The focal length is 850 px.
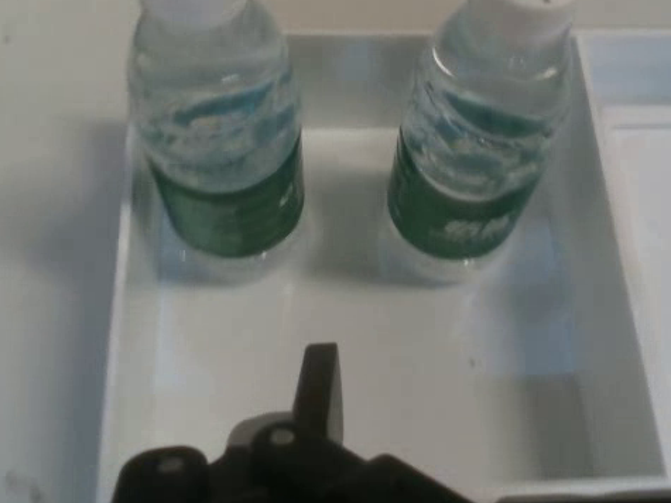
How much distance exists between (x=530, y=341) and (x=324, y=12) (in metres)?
0.213

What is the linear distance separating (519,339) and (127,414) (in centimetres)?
17.7

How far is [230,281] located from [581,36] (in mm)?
196

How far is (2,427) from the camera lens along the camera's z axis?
36.6 centimetres

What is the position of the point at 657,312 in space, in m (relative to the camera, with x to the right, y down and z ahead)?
(0.123, 0.023, 0.325)

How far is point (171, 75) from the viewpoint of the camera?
0.266m

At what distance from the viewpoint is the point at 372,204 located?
41.8 cm

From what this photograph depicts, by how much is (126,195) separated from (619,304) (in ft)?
0.640

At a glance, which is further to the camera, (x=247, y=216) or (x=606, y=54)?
(x=606, y=54)

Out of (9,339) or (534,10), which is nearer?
(534,10)

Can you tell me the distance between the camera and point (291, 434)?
129 mm

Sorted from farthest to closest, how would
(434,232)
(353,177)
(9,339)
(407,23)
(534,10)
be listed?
(407,23) → (353,177) → (9,339) → (434,232) → (534,10)

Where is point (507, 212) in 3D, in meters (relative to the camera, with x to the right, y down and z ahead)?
(0.069, -0.016, 0.340)

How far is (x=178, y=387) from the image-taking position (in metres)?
0.375

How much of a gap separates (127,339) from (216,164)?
0.075m

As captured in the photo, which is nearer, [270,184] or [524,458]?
[270,184]

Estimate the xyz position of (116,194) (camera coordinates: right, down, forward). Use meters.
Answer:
(-0.105, -0.028, 0.414)

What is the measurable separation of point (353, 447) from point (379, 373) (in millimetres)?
35

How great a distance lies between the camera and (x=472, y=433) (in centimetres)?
37.4

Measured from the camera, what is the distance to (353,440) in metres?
0.370

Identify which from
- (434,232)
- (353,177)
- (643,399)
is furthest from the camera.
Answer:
(353,177)

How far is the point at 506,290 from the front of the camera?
1.321ft

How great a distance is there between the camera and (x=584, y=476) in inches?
14.55
